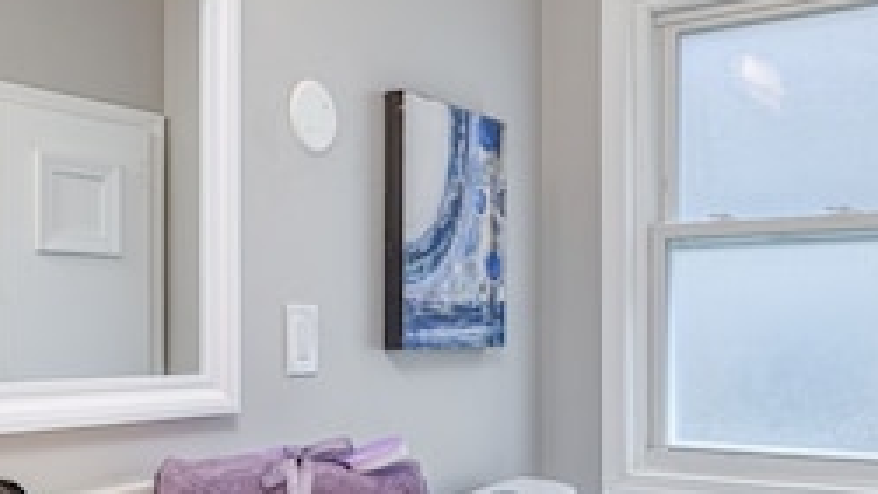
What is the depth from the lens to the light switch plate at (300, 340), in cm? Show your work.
Edges: (301, 303), (301, 377)
True size parallel to the image plane ≈ 13.2 cm
Apparent size = 377 - 303 = 74 px
Focal length ≈ 1050 px
Depth = focal length · true size / apparent size = 1050 · 13.2 / 74 = 187.3 cm
